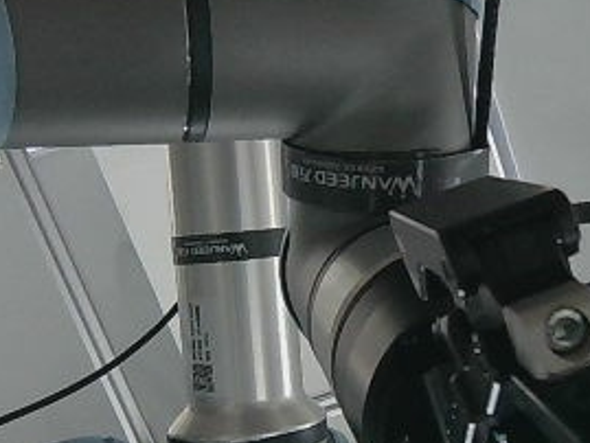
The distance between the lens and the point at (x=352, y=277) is 13.8 in.
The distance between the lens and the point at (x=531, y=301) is 7.2 in.
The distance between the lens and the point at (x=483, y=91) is 15.9 in.
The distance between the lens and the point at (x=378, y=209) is 15.2 in.
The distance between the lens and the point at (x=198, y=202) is 26.7 in.
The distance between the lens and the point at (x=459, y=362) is 9.3 in.
